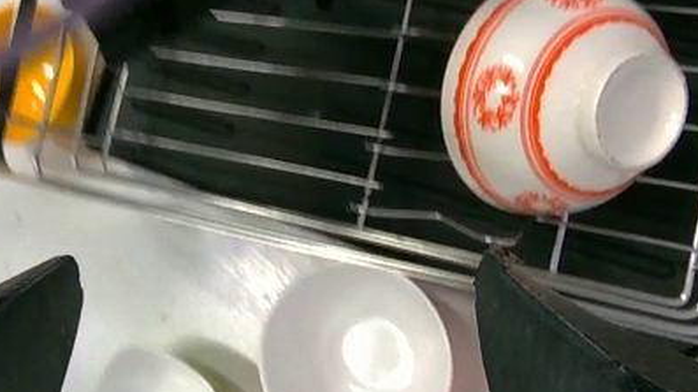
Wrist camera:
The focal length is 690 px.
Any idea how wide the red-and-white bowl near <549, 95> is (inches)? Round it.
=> Close to 4 inches.
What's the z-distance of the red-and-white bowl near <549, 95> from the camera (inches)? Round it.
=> About 11 inches.
